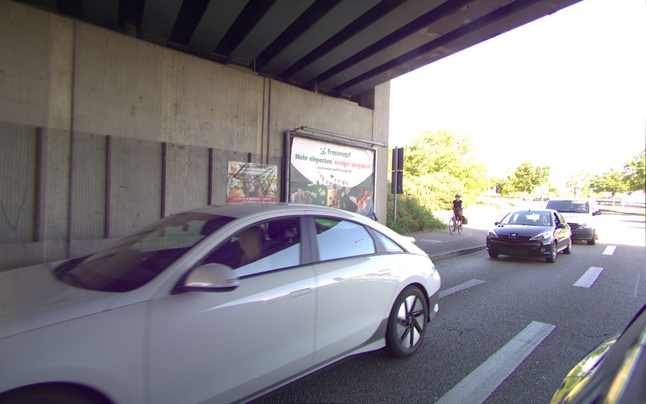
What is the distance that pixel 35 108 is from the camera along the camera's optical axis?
236 inches

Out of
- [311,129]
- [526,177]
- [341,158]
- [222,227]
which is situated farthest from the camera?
[526,177]

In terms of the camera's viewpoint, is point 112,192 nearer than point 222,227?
No

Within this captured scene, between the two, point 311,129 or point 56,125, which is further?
point 311,129

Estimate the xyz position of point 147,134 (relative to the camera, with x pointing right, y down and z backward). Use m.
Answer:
(-3.68, -1.31, -7.19)

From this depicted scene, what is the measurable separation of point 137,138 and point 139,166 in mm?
567

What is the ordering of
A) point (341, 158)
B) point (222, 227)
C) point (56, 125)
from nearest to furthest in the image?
point (222, 227) → point (56, 125) → point (341, 158)

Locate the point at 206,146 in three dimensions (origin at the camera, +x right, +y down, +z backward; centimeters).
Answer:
(-270, -120, -802)

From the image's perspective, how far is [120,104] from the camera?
271 inches

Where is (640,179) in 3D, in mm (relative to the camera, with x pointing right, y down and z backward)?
(46401, -2505, -48157)

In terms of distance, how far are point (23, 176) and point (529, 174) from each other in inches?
2323

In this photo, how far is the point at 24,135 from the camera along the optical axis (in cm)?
591

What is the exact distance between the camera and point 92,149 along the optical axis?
21.4 feet

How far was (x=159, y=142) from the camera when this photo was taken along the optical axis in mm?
7348

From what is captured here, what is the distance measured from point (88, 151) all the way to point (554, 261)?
1130 centimetres

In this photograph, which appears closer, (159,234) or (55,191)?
(159,234)

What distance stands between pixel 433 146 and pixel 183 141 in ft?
187

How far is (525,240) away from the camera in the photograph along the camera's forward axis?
29.3ft

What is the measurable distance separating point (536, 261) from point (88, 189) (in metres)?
10.6

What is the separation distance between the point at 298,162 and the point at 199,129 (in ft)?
9.49

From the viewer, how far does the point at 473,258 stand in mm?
9250

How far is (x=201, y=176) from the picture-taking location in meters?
7.96

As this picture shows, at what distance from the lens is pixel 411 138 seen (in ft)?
212
